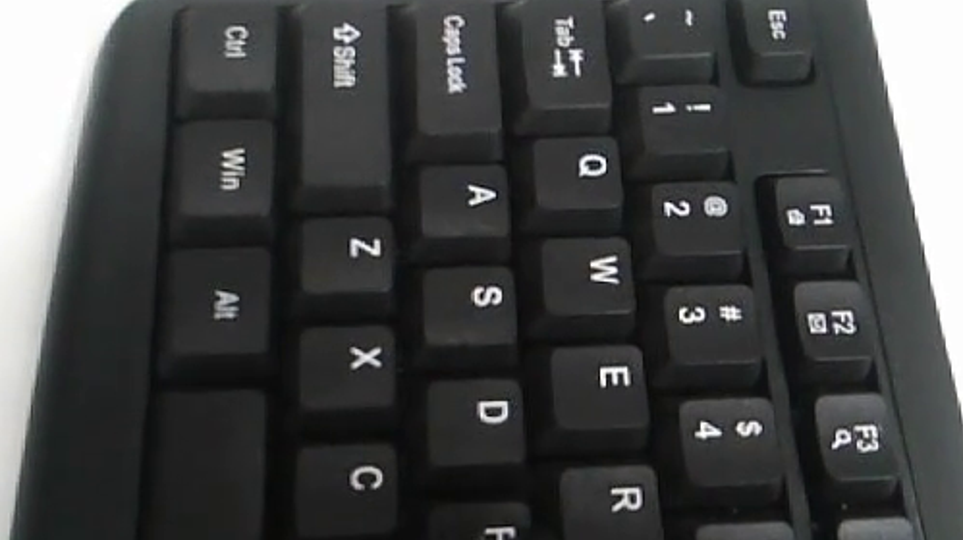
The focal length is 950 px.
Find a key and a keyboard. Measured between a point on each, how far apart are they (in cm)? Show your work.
Key: pixel (342, 39), depth ≈ 16.5 cm
Keyboard: pixel (493, 261), depth ≈ 15.5 cm
Difference across the image ≈ 4.7 cm
Depth difference = 16.5 − 15.5 = 1.0 cm
Straight-line distance = √(difference across the image² + depth difference²) = √(4.7² + 1.0²) = 4.8 cm
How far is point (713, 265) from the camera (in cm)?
15.4
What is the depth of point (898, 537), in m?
0.139
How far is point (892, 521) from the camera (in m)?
0.139
